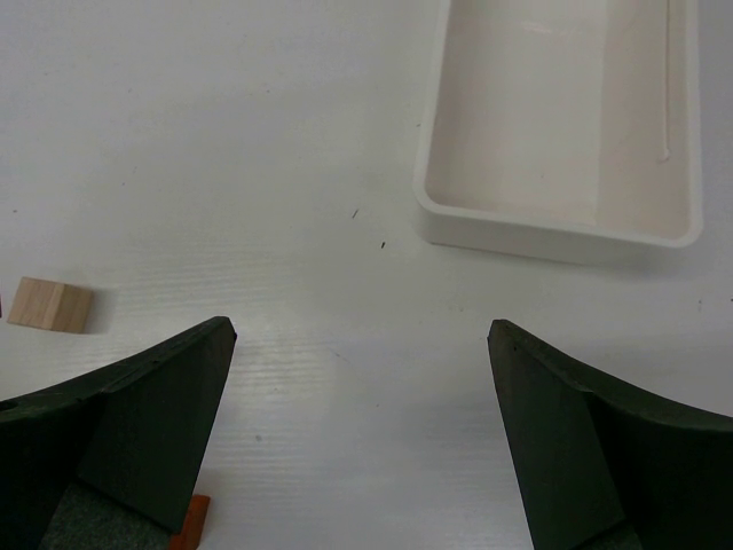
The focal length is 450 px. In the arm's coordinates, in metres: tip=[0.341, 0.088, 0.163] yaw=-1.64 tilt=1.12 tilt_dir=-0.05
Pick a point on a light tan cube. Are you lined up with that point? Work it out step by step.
Light tan cube: at (44, 304)
Where the gripper would land if it went straight down: (377, 356)
Error right in the image ~ -0.203 m
Error up in the image ~ 0.028 m
Image right, in the arm's axes = (cos(yaw), sin(yaw)) = (cos(-1.64), sin(-1.64)) = (-0.069, -0.998)
Image up, in the arm's axes = (-sin(yaw), cos(yaw)) = (0.998, -0.069)
Move = error right * image right + error up * image up = -0.203 * (-0.069, -0.998) + 0.028 * (0.998, -0.069) = (0.042, 0.201) m
Goal = tip + move = (0.341, 0.088) + (0.042, 0.201) = (0.383, 0.289) m
Distance to move = sqrt(0.042**2 + 0.201**2) = 0.205 m
Lined up (within 0.02 m)? 0.205 >= 0.02, so no
